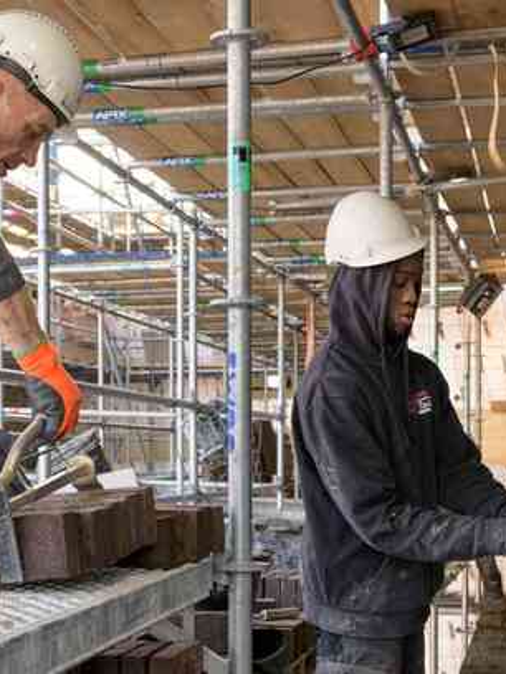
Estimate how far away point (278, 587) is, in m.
7.746
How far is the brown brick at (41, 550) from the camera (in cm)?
324.8
